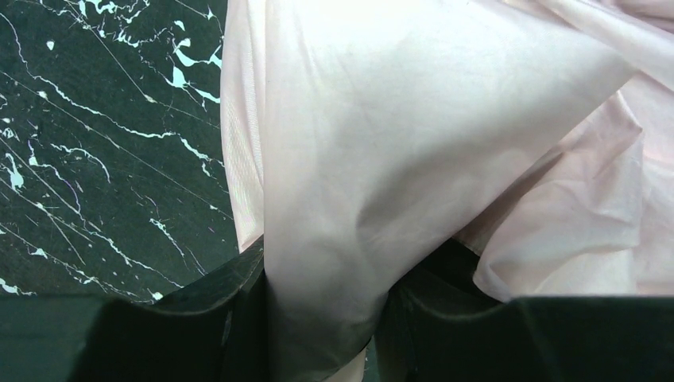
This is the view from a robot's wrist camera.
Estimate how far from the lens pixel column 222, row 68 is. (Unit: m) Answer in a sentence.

The distance from the camera to pixel column 222, row 68 is 0.159 meters.

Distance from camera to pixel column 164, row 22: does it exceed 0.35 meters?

no

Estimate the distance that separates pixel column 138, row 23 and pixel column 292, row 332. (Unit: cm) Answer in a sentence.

From pixel column 138, row 23 to pixel column 292, row 332 it is 16.2 centimeters.

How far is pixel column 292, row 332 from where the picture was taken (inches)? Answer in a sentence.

The z-distance from the camera to pixel column 292, row 332 is 3.7 inches.

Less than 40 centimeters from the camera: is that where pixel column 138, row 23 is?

yes

